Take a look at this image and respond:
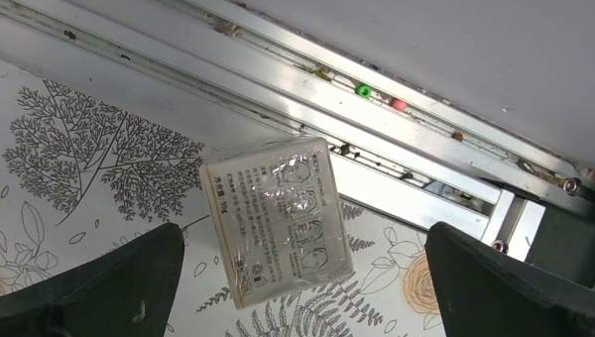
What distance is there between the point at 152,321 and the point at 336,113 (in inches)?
6.23

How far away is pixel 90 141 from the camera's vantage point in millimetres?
200

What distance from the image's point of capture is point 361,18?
0.654 feet

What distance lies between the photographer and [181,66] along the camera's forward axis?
0.217 meters

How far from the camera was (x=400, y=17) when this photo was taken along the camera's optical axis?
183mm

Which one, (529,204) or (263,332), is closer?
(263,332)

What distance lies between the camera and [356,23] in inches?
8.20

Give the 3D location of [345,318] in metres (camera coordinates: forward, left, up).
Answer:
(0.231, -0.026, -0.082)

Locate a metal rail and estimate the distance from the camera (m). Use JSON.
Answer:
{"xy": [130, 47], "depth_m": 0.212}

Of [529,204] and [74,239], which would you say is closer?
[74,239]

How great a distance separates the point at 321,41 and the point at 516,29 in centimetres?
11.6

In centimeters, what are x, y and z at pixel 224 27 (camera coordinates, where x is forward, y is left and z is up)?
(24.2, 4.0, 7.9)

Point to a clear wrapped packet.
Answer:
(279,220)

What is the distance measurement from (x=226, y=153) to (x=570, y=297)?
161mm

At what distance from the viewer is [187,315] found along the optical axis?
216 millimetres

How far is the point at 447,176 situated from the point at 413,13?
0.111m

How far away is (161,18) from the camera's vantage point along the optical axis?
223mm

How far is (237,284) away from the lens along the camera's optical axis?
0.159 meters

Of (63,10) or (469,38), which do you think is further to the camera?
(63,10)
